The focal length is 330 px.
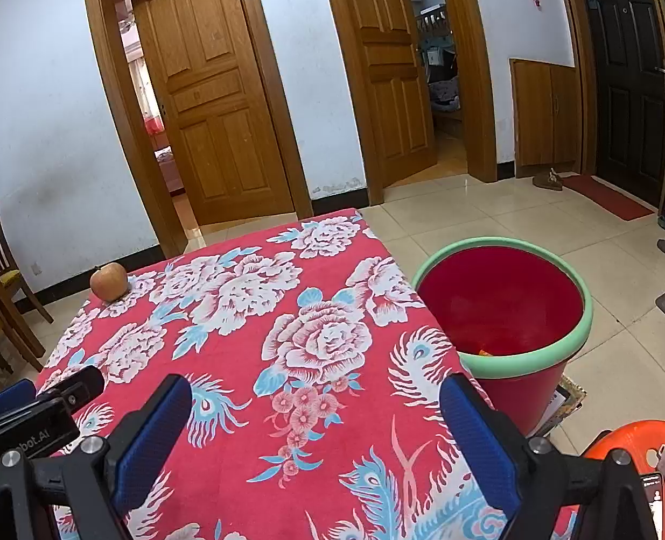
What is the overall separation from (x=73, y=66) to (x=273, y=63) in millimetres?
1211

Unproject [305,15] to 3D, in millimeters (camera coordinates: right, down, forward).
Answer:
(-121, -1382, 1397)

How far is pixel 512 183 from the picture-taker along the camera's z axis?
6.712 feet

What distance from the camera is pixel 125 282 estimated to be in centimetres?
48.9

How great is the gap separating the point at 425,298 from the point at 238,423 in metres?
0.31

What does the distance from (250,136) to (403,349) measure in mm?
1963

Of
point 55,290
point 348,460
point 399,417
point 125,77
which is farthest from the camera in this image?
point 55,290

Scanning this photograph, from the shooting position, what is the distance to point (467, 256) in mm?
466

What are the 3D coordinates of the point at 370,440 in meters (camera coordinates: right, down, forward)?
(0.030, 0.126, 0.221)

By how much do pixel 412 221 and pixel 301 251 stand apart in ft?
4.50

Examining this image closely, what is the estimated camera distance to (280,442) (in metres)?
0.23

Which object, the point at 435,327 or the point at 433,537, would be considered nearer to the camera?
the point at 433,537

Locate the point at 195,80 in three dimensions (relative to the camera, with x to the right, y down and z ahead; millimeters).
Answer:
(-860, -1236, 1747)

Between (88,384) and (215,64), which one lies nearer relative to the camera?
(88,384)

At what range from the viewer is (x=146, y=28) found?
1526 millimetres

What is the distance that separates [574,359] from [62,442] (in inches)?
44.54

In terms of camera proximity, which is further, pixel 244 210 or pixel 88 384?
pixel 244 210

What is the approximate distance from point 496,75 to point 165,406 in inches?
94.77

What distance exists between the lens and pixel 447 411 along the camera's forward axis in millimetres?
108

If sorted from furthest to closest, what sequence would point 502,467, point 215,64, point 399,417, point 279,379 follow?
point 215,64 > point 279,379 > point 399,417 > point 502,467

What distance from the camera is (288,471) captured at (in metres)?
0.21

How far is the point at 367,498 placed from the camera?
18.1 cm

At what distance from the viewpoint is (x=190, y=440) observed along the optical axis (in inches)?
9.40
